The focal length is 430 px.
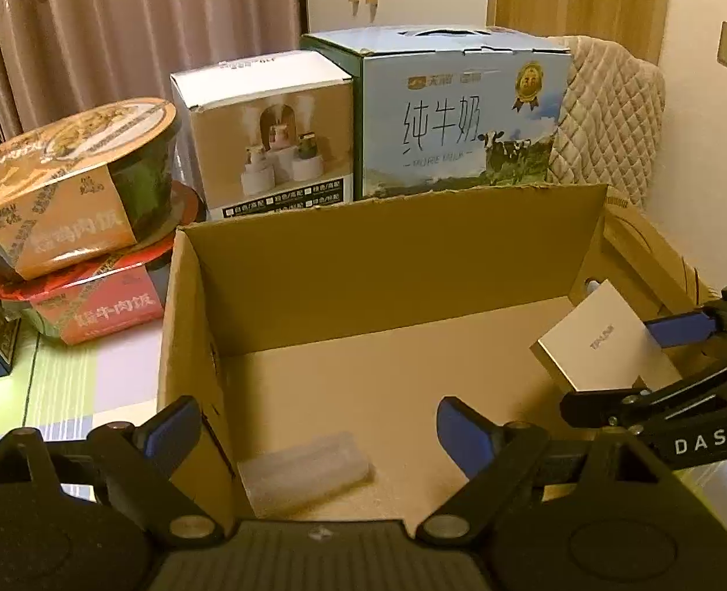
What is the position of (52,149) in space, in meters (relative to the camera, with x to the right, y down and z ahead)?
(-0.221, -0.108, 0.241)

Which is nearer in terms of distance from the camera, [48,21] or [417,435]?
[417,435]

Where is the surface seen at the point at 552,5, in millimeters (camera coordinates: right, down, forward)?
(294, -427, 496)

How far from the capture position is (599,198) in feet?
1.036

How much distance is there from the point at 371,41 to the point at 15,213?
0.312m

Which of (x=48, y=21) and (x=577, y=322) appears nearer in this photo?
(x=577, y=322)

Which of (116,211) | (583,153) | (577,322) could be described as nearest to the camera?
(577,322)

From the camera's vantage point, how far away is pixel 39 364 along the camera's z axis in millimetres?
313

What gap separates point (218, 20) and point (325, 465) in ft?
3.839

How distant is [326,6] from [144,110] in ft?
2.869

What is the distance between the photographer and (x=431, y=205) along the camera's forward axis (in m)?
0.283

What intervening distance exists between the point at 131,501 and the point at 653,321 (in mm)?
280

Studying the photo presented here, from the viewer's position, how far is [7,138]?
2.838 ft

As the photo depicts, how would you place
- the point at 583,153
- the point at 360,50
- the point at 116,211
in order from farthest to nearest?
the point at 583,153 → the point at 360,50 → the point at 116,211

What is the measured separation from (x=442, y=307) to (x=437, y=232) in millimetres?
81

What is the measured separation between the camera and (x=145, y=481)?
0.225ft

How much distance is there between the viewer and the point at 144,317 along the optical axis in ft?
1.114

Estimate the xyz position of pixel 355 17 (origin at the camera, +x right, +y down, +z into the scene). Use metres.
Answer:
(-0.002, -0.610, 0.814)

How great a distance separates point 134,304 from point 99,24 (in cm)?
108.8

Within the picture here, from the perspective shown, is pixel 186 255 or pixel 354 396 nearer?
pixel 186 255

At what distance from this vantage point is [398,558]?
0.054 meters

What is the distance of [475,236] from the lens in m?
0.312

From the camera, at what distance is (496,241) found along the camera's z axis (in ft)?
1.058
